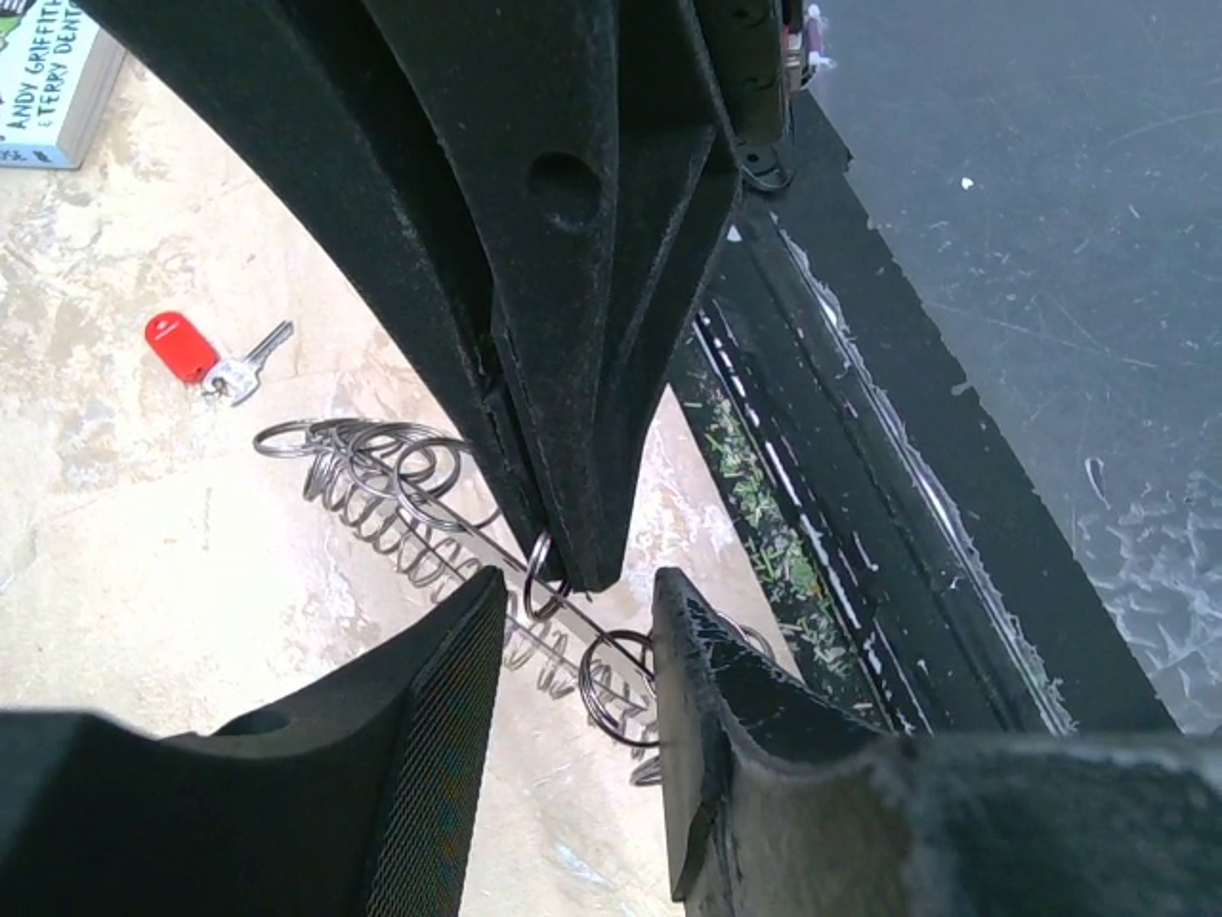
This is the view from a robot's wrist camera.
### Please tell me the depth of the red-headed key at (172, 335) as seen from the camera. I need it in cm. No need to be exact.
38 cm

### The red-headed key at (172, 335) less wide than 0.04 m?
yes

